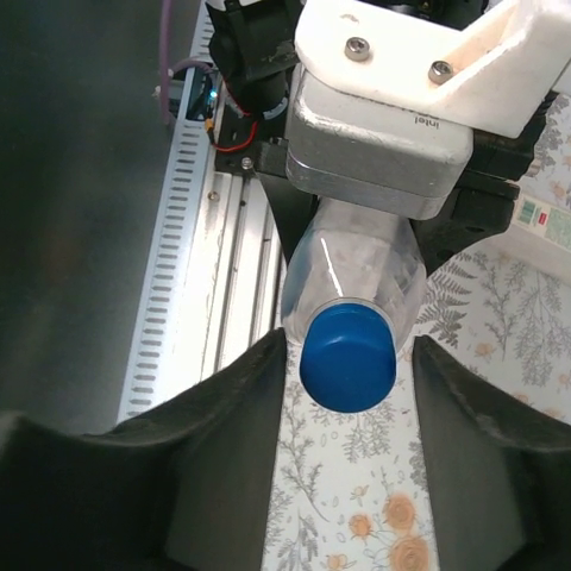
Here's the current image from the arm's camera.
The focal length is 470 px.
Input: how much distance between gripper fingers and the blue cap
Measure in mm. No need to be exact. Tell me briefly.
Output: Estimated at 10 millimeters.
